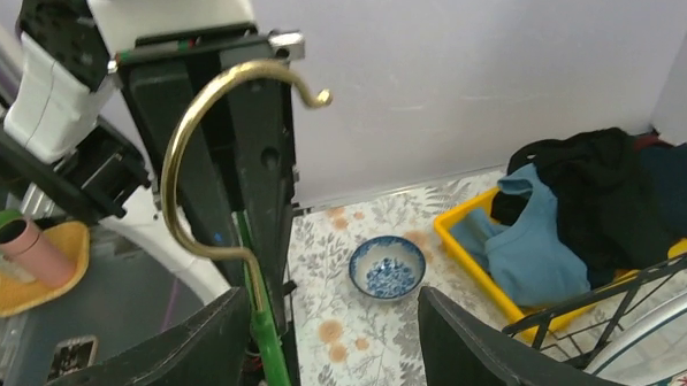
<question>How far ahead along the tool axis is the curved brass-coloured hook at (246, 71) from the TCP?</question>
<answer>It's 76 mm.</answer>
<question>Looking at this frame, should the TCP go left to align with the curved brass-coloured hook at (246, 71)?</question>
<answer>yes</answer>
